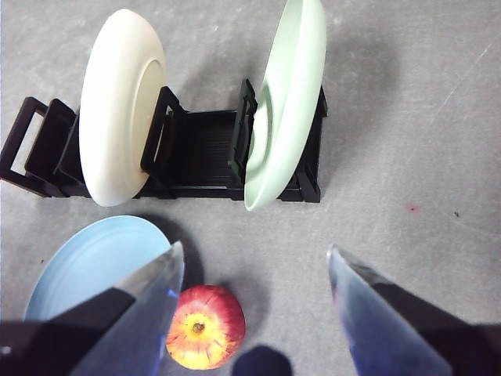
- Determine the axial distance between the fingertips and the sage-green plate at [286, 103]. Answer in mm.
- 126 mm along the approach axis.
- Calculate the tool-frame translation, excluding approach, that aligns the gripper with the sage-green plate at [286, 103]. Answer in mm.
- The gripper should go 18 mm right and 41 mm up.
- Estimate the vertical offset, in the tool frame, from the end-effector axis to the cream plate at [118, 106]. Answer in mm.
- The up/down move of the end effector in its own frame that lines it up with the cream plate at [118, 106] is 29 mm up.
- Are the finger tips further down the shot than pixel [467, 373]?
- Nope.
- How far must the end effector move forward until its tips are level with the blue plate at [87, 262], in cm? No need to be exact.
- About 26 cm, forward only.
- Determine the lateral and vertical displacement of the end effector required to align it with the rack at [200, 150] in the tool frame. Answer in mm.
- To line the gripper up with the rack at [200, 150] in its own frame, it should move 71 mm left and 44 mm down.
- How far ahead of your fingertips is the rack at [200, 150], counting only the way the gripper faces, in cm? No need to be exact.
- The rack at [200, 150]: 32 cm.
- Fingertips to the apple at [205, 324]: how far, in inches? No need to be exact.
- 8 in from the fingertips.
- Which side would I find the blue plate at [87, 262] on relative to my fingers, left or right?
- That's left.
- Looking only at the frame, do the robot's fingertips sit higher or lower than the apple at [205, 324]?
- The robot's fingertips are higher in the frame.
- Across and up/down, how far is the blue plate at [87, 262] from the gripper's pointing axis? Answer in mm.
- The sideways and vertical offset from the gripper's axis to the blue plate at [87, 262] is 203 mm left and 166 mm down.
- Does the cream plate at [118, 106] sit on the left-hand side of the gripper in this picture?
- yep
